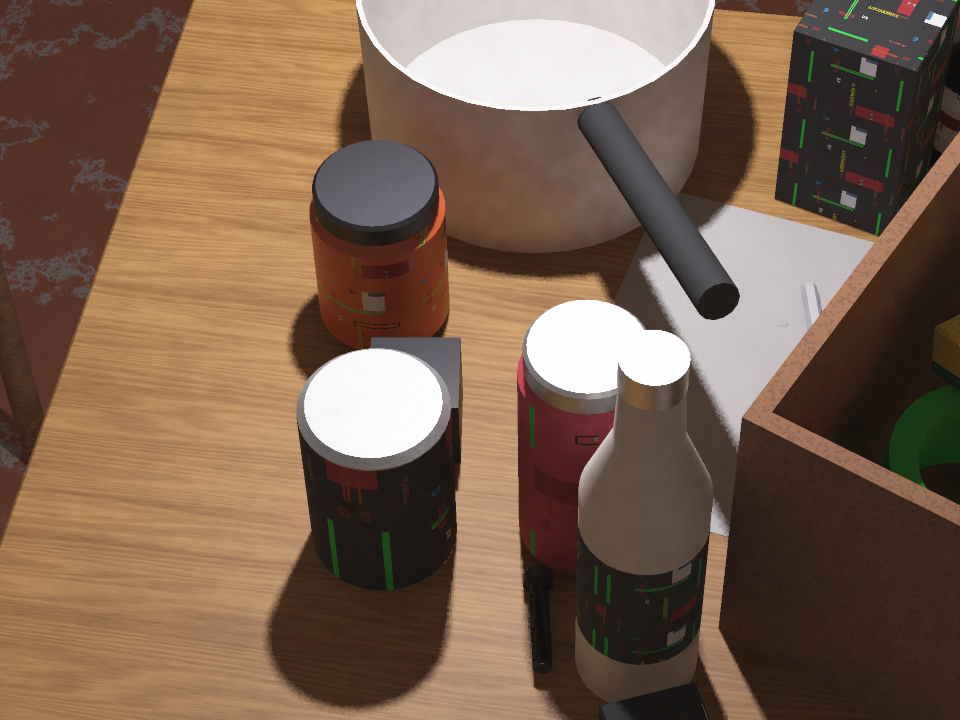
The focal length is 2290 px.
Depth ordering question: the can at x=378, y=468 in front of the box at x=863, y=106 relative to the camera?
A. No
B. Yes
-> B. Yes
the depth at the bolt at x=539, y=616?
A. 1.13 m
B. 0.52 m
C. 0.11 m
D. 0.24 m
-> A. 1.13 m
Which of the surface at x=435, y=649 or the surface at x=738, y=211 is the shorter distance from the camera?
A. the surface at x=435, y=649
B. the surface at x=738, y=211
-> A. the surface at x=435, y=649
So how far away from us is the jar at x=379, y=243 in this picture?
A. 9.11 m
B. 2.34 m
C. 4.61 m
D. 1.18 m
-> D. 1.18 m
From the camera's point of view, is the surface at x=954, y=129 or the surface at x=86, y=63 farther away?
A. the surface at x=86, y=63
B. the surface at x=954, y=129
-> A. the surface at x=86, y=63
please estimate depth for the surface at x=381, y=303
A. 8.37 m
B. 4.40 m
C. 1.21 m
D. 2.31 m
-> C. 1.21 m
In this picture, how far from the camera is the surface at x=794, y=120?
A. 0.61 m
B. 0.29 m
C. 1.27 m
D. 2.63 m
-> C. 1.27 m
